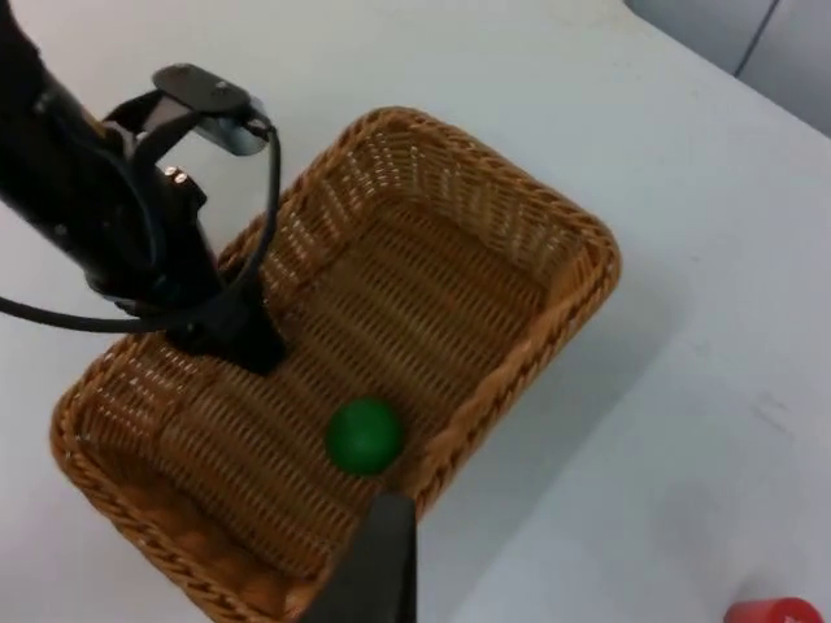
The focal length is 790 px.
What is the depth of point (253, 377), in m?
0.500
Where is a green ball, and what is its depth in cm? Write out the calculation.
Location: (365, 434)
Endpoints: (326, 436), (403, 436)
Apparent size = 403 - 326 = 77 px
Real size ~ 4.5 cm
Depth = focal length * real size / apparent size = 790 * 4.5 / 77 = 46.2 cm
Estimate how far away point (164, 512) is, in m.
0.430
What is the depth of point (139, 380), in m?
0.463
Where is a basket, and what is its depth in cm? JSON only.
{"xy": [431, 275], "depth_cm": 52.7}
